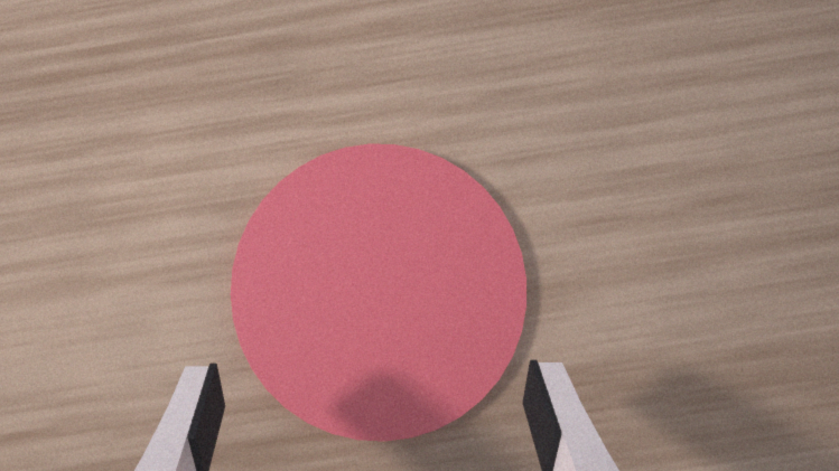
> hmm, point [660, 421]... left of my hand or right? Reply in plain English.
Right, as far as I can tell.
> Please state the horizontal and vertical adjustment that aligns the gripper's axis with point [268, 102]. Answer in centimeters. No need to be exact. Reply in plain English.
Needs 4 cm left and 5 cm up to point at point [268, 102].
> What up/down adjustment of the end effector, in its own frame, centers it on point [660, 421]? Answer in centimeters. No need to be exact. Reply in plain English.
Estimate: 3 cm down.
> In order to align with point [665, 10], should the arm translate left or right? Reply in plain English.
Right!
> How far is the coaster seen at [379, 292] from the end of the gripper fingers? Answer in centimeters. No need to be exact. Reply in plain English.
4 cm in a straight line.
